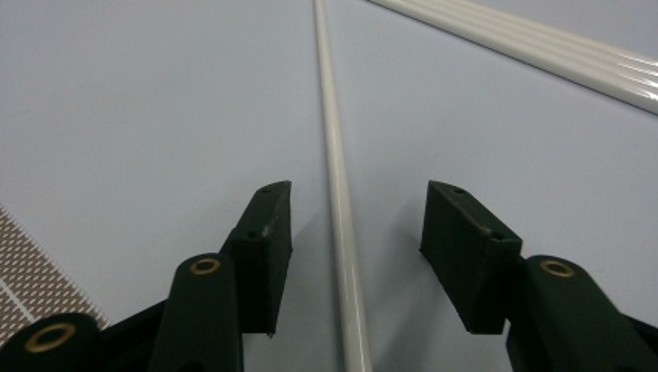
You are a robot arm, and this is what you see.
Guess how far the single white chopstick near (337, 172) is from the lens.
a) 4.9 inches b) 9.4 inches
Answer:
a
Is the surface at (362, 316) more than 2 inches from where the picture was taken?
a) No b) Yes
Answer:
b
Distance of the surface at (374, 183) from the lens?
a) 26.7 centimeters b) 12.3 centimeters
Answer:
b
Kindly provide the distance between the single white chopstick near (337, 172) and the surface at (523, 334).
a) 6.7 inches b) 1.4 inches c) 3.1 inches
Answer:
c
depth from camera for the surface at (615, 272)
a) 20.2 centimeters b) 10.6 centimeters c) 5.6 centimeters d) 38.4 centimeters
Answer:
b
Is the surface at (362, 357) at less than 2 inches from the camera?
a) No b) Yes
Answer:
a
